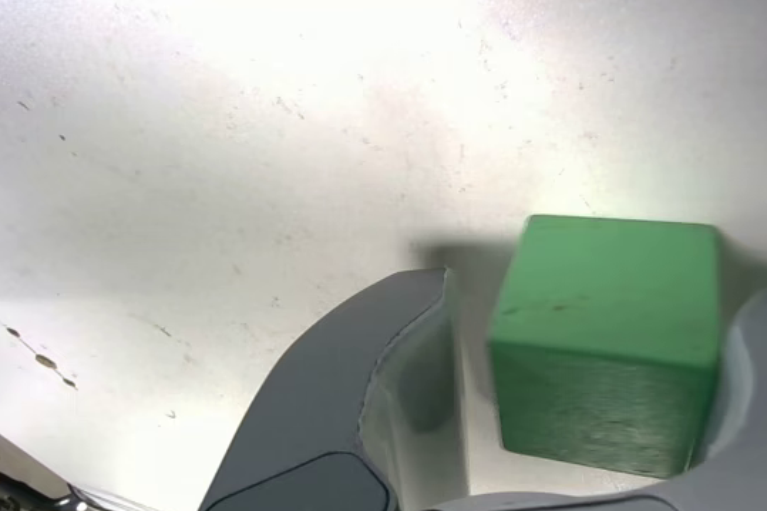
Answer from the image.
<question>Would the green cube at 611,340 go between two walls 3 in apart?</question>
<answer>Yes</answer>
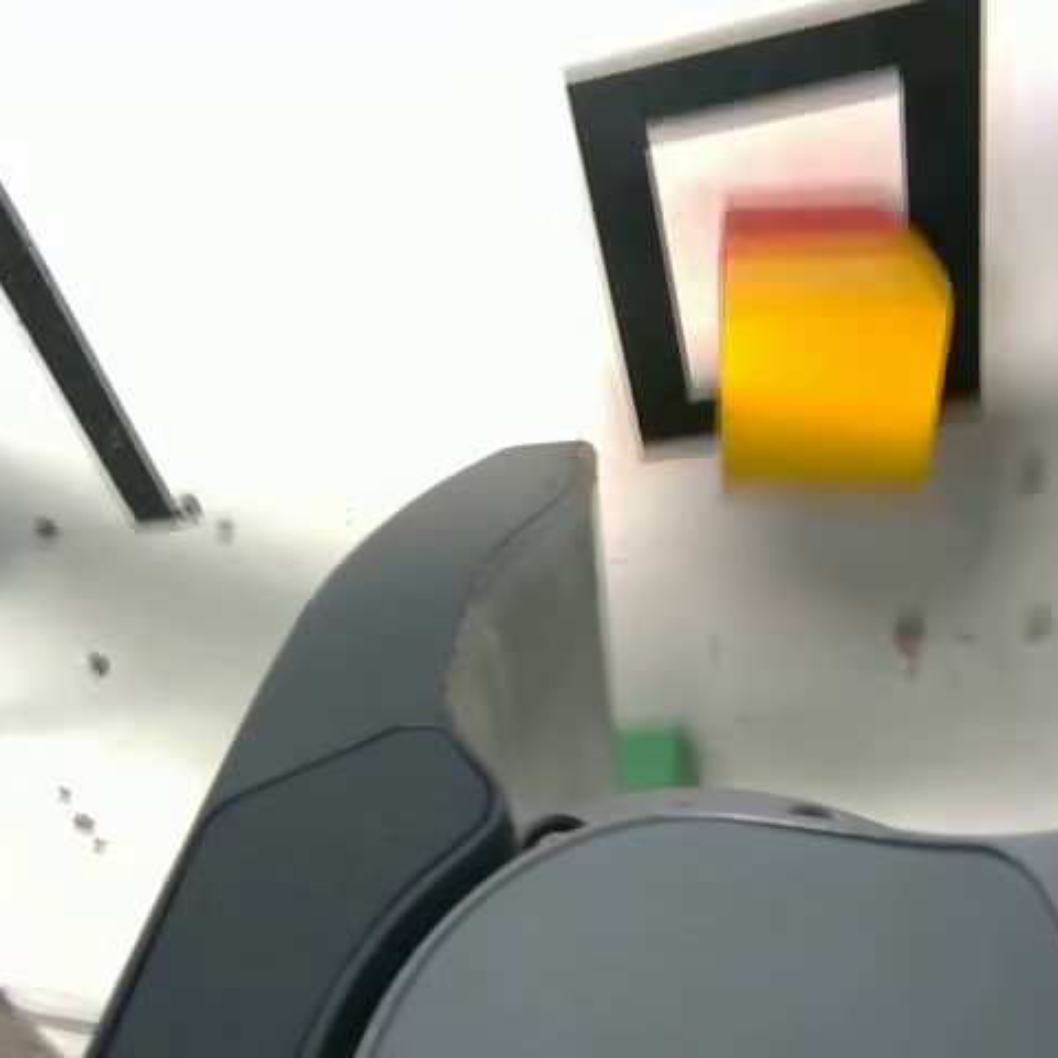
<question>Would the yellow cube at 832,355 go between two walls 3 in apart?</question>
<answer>Yes</answer>
